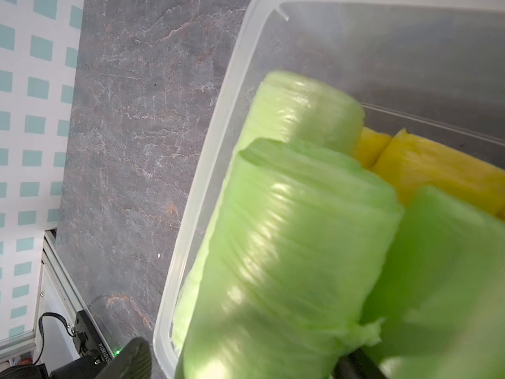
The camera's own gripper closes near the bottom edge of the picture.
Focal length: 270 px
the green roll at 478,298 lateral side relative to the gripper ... Right.
